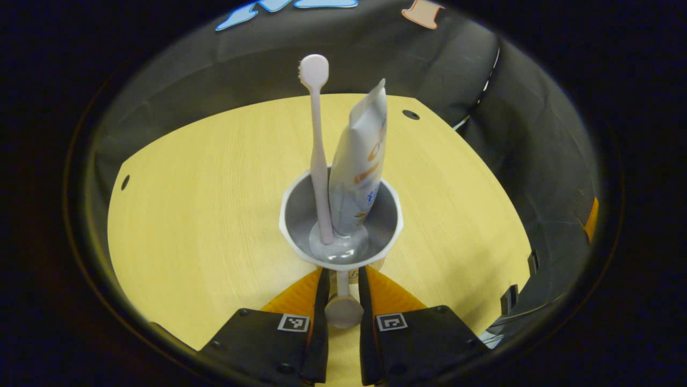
| 3D distance between the surface at <444, 242> and the surface at <393, 300> | 193mm |
| 3D distance between the surface at <223, 163> and the surface at <399, 187> | 315mm |
| 3D distance between the surface at <315, 324> and the surface at <226, 253> | 180mm |
| sensor-to-surface at <226, 253> distance | 177mm |
